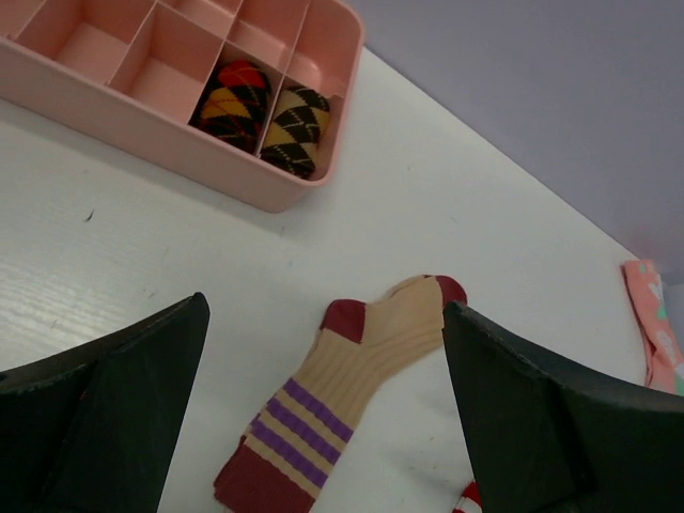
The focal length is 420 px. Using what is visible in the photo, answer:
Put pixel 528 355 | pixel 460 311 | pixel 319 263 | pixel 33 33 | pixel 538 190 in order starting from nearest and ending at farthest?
pixel 528 355
pixel 460 311
pixel 33 33
pixel 319 263
pixel 538 190

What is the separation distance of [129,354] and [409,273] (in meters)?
0.404

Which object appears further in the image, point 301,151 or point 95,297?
point 301,151

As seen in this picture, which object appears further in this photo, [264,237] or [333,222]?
[333,222]

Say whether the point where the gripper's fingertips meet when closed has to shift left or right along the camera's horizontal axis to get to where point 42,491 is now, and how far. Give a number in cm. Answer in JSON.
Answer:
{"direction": "left", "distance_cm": 4.6}

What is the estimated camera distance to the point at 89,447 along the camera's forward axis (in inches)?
3.17

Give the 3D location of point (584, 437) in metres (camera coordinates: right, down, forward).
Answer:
(0.038, 0.028, 0.064)

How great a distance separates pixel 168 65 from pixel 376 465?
0.429 meters

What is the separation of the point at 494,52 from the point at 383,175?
0.212m

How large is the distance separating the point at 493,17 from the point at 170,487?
570mm

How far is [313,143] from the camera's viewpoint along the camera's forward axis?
0.383 m

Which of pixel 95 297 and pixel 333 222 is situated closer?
pixel 95 297

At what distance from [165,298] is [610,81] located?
56.2cm

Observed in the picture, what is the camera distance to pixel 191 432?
1.054 ft

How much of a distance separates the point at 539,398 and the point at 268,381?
0.312 meters

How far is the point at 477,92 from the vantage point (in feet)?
1.886

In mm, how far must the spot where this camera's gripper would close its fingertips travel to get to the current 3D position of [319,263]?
274

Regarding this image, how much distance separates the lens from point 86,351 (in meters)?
0.094

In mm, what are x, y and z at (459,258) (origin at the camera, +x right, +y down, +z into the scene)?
(149, -1, 527)

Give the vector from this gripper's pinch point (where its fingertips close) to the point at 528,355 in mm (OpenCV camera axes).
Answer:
(49, 4, -54)

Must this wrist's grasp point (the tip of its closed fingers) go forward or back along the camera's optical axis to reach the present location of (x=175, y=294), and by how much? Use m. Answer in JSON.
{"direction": "forward", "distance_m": 0.195}

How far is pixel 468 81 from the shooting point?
1.848ft

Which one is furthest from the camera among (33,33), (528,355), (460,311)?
(33,33)

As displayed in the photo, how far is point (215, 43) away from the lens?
369mm

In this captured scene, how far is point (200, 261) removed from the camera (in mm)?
362

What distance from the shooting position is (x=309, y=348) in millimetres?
390

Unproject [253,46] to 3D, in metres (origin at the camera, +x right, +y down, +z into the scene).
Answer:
(-0.096, -0.236, 0.461)
